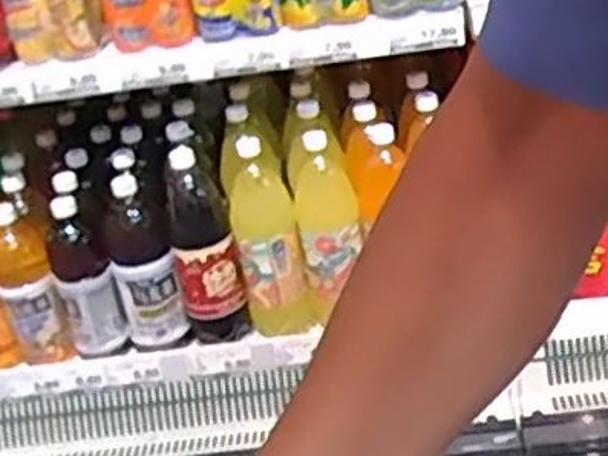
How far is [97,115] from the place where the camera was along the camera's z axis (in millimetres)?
1415

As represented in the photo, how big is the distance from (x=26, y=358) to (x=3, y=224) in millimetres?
203

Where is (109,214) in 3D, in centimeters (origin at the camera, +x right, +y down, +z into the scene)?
(-26.5, -1.9, 128.0)

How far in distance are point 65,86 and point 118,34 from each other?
94 mm

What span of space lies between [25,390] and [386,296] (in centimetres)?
101.8

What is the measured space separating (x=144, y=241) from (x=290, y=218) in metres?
0.191

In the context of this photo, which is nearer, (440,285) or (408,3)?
(440,285)

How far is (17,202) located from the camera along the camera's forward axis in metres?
1.269

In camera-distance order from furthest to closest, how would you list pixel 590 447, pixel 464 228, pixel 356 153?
1. pixel 356 153
2. pixel 590 447
3. pixel 464 228

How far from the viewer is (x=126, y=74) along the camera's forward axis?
1.148 m

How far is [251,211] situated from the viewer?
3.981 ft

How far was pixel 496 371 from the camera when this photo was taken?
384 mm

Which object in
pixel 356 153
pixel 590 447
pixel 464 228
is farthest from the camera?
pixel 356 153

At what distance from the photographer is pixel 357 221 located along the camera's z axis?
3.888 feet

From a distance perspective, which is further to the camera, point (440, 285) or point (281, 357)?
point (281, 357)

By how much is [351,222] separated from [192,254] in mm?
211

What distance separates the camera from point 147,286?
1.219m

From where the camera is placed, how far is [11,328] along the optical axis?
49.97 inches

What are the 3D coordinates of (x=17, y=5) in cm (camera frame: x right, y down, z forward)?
(-34.5, -27.1, 111.8)

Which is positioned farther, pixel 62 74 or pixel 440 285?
pixel 62 74

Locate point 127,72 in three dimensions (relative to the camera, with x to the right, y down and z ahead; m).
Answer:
(-0.219, -0.195, 1.147)

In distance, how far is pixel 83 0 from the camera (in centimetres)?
111.9

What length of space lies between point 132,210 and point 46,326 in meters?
0.202
